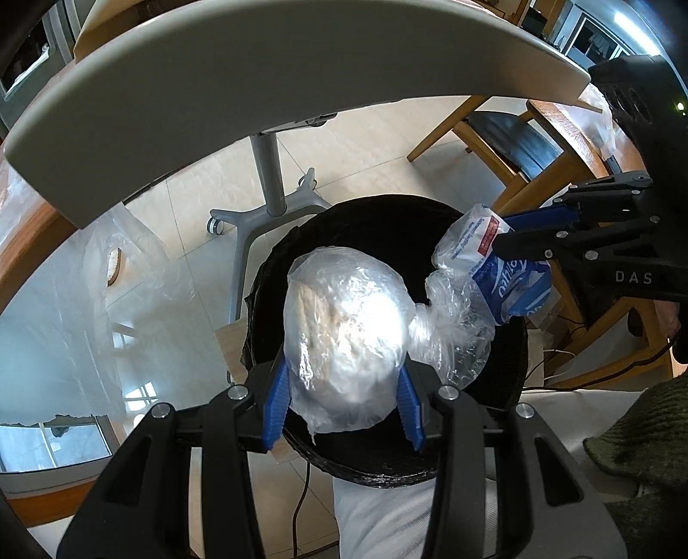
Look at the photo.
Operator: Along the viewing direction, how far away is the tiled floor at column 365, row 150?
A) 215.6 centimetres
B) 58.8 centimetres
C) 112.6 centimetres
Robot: C
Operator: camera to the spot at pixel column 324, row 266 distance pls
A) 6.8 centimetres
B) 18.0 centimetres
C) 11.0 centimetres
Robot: C
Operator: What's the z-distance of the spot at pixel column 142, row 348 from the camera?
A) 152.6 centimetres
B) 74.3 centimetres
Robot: B
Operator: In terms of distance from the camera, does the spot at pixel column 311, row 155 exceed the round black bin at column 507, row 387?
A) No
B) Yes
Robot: B
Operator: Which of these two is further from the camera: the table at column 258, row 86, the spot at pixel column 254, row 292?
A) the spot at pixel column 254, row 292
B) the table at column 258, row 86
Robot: A
